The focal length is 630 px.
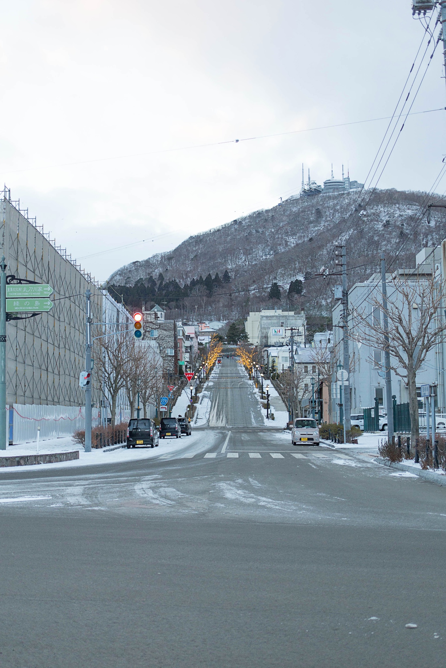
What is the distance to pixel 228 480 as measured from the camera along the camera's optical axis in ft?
54.6

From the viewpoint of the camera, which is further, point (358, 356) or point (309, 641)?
point (358, 356)

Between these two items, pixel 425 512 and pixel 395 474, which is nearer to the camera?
pixel 425 512

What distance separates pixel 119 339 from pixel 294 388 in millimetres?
26597

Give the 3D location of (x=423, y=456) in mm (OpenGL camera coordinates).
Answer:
(6739, -4129, -21031)

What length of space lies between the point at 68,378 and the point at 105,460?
29144mm

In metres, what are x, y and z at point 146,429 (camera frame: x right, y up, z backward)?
(-4.59, -5.75, -37.72)

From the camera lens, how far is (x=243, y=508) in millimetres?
11844

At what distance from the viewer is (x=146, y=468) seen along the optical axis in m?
21.5

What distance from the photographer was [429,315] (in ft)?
77.4

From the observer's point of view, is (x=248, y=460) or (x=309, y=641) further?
(x=248, y=460)

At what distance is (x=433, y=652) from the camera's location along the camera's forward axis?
14.8 feet

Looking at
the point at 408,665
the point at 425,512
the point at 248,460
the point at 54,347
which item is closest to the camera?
the point at 408,665

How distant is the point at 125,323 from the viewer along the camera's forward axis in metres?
31.6

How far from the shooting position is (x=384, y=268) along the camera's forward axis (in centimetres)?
3083

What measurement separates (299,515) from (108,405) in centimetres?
6071

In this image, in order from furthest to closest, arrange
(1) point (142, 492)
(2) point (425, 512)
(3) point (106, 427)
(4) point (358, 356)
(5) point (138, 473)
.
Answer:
1. (4) point (358, 356)
2. (3) point (106, 427)
3. (5) point (138, 473)
4. (1) point (142, 492)
5. (2) point (425, 512)

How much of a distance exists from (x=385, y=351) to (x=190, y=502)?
1716 centimetres

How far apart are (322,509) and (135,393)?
4750 centimetres

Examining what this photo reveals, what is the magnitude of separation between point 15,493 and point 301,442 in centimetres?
2760

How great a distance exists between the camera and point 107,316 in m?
71.8

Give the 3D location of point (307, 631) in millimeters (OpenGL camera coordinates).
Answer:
(664, -2332, -4906)

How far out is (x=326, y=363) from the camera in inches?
2379
